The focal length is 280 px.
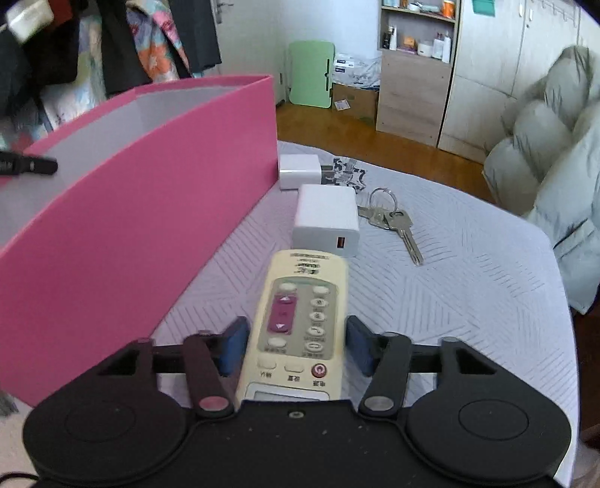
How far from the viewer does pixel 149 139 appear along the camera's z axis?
116 mm

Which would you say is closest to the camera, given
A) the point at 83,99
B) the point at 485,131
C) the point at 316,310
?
the point at 316,310

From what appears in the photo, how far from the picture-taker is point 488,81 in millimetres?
1101

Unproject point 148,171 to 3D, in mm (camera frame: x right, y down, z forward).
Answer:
(-75, -46, 123)

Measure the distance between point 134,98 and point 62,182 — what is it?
0.138 meters

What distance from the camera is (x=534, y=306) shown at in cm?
16.8

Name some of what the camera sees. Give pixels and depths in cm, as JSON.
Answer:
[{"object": "grey striped bedcover", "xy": [469, 282], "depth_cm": 18.7}, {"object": "pink box", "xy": [150, 195], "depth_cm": 13.0}, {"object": "white charger", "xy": [326, 220], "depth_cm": 19.3}, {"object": "cream remote", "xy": [300, 319], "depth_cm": 12.9}]

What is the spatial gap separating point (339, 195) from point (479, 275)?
132 millimetres

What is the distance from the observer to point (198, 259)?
19.0 centimetres

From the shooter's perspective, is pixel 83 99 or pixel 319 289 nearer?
pixel 319 289

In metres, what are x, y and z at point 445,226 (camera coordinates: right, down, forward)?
(0.137, -0.032, 0.229)

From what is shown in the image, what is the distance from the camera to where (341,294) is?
13.8 cm

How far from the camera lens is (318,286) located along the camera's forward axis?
141 millimetres

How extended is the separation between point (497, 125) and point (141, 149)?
194.2cm

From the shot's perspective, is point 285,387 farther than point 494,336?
No

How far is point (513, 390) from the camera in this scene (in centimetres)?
5.1

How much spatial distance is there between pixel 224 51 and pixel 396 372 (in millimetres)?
1919

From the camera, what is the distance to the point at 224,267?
0.201 metres
